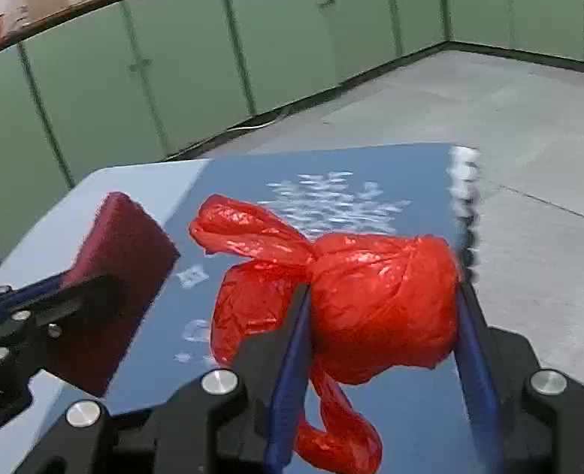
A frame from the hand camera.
[request] which is deeper the point at x=504, y=137 or the point at x=582, y=40
[reply] The point at x=582, y=40
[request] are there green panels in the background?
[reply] Yes, along the back.
[request] Camera-to-point at x=388, y=215 range?
[reply] 43.9 centimetres
[request] distance from camera to the point at x=333, y=412?
[reply] 12.4 centimetres
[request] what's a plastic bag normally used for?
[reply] It's used for carrying or holding things.
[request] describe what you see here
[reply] Black gripper fingers are at a crumpled red plastic bag over a blue surface with white patterns, with a dark red block-like object at the left, grey floor and green panels behind.
[request] Which is closer to the camera if you compare the red plastic bag @ x=384, y=302 and the point at x=81, y=167?
[reply] The red plastic bag @ x=384, y=302
